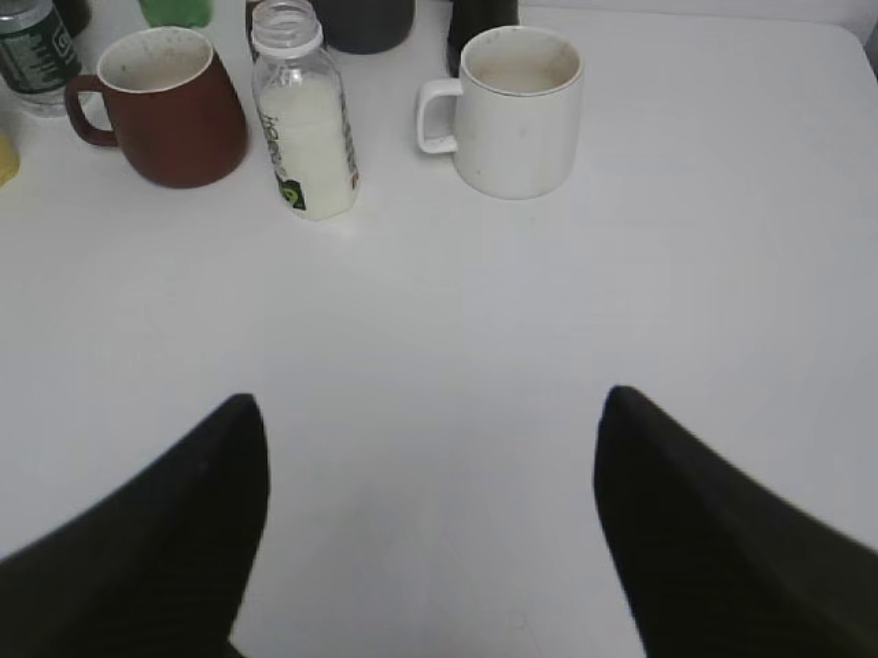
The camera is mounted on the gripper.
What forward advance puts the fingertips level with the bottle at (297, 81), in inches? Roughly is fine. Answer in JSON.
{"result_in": 12}
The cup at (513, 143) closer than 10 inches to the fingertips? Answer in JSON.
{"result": false}
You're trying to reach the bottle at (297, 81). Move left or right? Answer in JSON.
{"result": "left"}
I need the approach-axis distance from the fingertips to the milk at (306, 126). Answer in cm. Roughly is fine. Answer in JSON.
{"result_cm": 31}
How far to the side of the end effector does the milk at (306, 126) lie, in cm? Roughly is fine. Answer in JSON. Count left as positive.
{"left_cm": 7}
